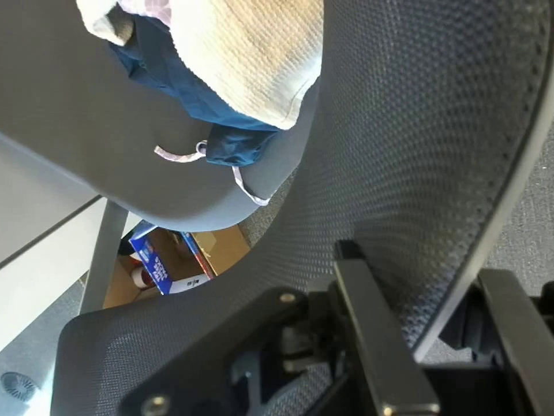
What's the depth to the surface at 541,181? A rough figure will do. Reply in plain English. Looking through the camera, the surface at 541,181 is about 1240 millimeters away.
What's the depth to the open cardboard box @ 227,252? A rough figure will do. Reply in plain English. Looking through the camera, the open cardboard box @ 227,252 is about 1363 millimeters away.
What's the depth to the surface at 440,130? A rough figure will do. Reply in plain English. Looking through the camera, the surface at 440,130 is about 129 millimeters away.
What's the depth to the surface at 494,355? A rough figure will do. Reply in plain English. Looking through the camera, the surface at 494,355 is about 92 millimeters away.
